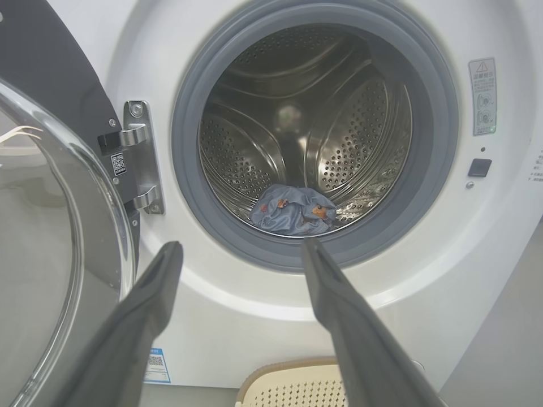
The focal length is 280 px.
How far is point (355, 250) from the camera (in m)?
0.371
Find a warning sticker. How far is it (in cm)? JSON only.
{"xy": [482, 66], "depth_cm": 26.7}
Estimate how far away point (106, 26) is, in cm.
25.2
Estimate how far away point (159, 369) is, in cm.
47.8
